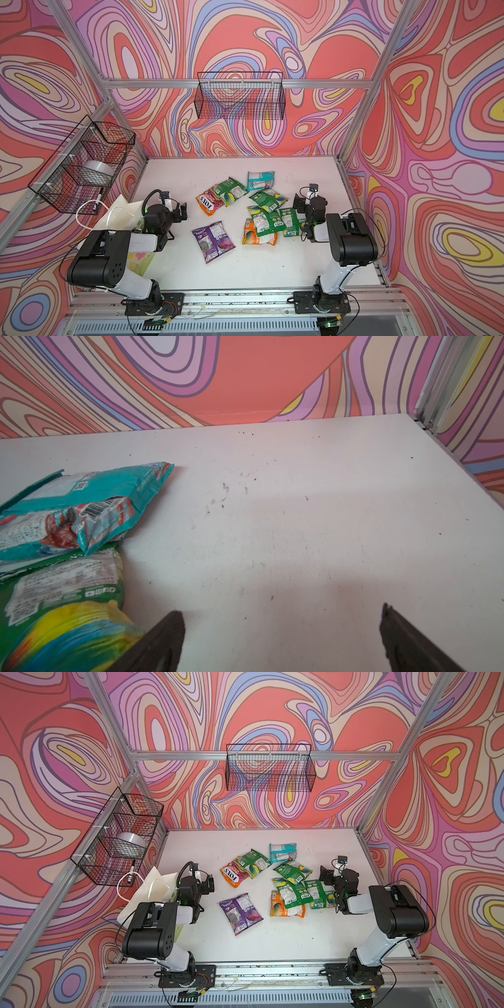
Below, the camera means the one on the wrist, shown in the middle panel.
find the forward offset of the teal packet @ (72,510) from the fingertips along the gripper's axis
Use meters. About 0.100 m.
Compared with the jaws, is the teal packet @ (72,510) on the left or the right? Left.
